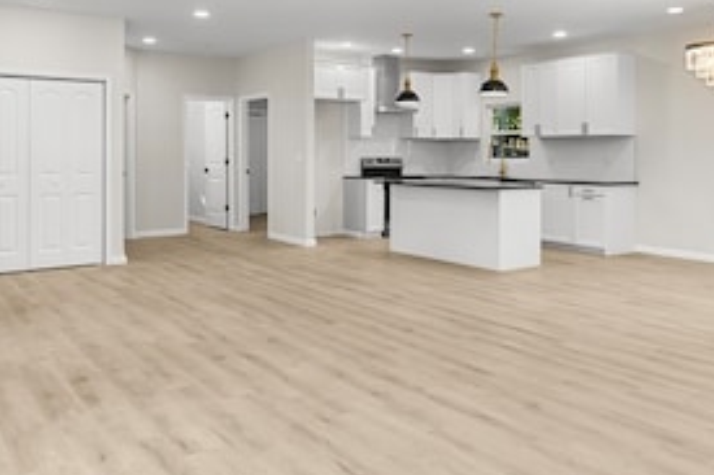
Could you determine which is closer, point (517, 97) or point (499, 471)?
point (499, 471)

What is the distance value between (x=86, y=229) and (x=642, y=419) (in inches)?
242

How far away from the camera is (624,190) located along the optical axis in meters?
8.87

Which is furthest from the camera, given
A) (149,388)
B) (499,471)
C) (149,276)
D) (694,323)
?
(149,276)

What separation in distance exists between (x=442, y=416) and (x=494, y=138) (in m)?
8.09

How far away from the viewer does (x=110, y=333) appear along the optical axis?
497 centimetres

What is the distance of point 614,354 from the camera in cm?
448

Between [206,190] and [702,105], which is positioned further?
[206,190]

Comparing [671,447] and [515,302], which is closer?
[671,447]

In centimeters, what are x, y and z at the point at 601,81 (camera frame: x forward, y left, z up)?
(878, -306, 199)

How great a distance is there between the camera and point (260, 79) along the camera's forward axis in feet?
33.5

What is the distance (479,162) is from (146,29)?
18.0ft

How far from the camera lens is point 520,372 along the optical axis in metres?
4.11

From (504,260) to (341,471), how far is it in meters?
4.92

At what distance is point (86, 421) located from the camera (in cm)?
338

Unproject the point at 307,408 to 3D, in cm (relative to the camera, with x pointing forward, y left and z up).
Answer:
(353, 24, -80)

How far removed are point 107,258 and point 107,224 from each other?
369mm

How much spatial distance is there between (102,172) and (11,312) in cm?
254

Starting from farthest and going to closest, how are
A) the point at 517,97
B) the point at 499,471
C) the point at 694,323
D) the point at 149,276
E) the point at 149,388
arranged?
1. the point at 517,97
2. the point at 149,276
3. the point at 694,323
4. the point at 149,388
5. the point at 499,471

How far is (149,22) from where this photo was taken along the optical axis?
309 inches

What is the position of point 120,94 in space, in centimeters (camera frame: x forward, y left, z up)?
(772, 262, 161)

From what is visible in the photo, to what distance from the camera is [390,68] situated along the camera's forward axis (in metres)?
10.2

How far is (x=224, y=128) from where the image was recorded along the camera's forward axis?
1158cm
